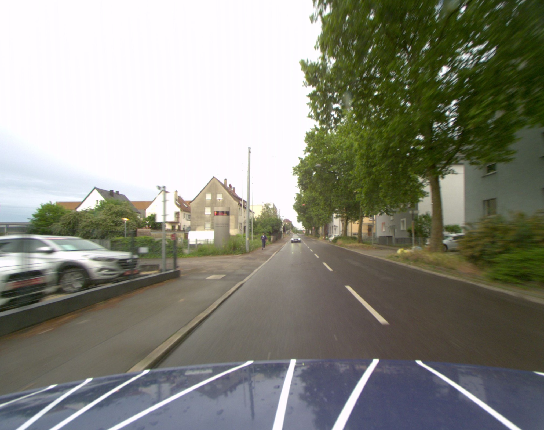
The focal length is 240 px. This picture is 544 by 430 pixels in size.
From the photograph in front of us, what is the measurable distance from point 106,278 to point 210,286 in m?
2.72

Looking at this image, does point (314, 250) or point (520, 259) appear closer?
point (520, 259)

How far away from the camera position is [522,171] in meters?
11.6

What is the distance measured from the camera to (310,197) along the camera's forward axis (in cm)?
5654

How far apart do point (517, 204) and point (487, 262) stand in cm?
900

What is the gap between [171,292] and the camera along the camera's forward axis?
699 centimetres

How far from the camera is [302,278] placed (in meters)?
9.24

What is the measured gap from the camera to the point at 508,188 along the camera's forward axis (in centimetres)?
1239

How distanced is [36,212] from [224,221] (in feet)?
181

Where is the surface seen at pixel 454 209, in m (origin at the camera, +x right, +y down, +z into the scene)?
(21.71, -0.70, 27.25)

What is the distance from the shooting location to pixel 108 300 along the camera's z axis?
5.72 metres

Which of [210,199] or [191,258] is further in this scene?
[210,199]

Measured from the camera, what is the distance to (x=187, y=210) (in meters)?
62.1

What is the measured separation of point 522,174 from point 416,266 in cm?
800

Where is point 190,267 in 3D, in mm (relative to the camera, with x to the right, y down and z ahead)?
(-4295, 2826, 13324)

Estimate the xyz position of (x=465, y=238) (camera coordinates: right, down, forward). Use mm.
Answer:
(6288, 763, 7348)

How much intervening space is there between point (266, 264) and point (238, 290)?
261 inches

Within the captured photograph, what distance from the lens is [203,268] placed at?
40.5ft

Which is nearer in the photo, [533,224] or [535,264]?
[535,264]

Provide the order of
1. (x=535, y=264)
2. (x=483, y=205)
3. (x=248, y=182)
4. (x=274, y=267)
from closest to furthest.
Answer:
(x=535, y=264)
(x=274, y=267)
(x=483, y=205)
(x=248, y=182)

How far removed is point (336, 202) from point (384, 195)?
54.9 feet

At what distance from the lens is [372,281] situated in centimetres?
801

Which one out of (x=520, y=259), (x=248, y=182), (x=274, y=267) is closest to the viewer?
(x=520, y=259)
